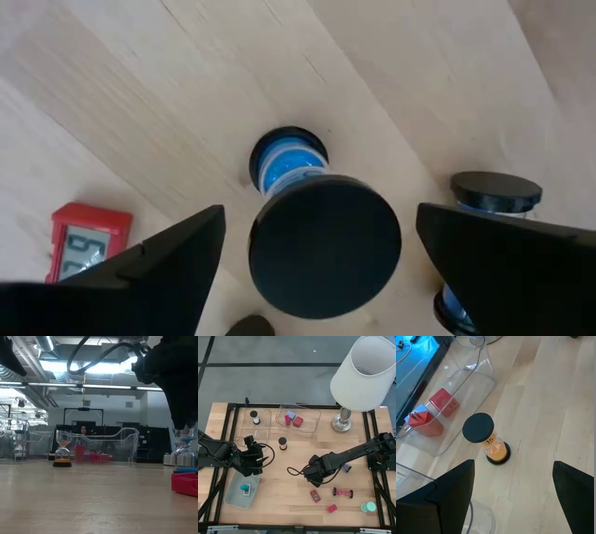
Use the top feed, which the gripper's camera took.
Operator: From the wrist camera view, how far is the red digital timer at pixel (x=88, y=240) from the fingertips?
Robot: 13.9 centimetres.
